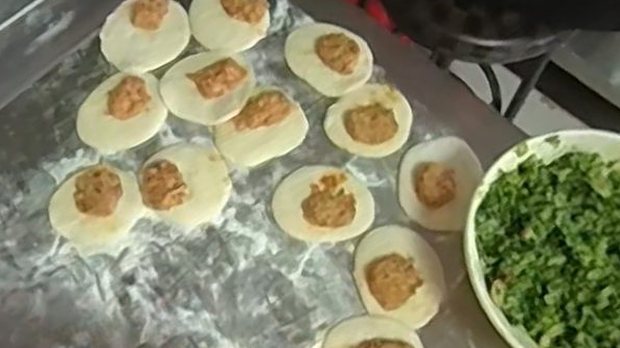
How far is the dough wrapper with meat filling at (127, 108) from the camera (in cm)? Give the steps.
Edges: (77, 113), (168, 112)
Real span ~ 9.4 cm
Span in the image = sqrt((168 - 77)**2 + (113 - 112)**2) = 91 px
Focal length ~ 700 px
Distance from the camera = focal length * real span / span in the image = 700 * 9.4 / 91 = 72.3 cm
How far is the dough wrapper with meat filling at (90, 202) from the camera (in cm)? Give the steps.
Edges: (48, 207), (144, 207)
Real span ~ 9.3 cm
Span in the image = 144 - 48 = 96 px
Distance from the camera = focal length * real span / span in the image = 700 * 9.3 / 96 = 67.8 cm
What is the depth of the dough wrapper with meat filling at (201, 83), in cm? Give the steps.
Edges: (158, 86), (255, 86)
Real span ~ 10.1 cm
Span in the image = 255 - 158 = 97 px
Distance from the camera = focal length * real span / span in the image = 700 * 10.1 / 97 = 72.9 cm
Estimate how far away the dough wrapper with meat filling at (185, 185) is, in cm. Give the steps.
Edges: (139, 185), (232, 185)
Real span ~ 9.1 cm
Span in the image = 232 - 139 = 93 px
Distance from the camera = focal length * real span / span in the image = 700 * 9.1 / 93 = 68.5 cm
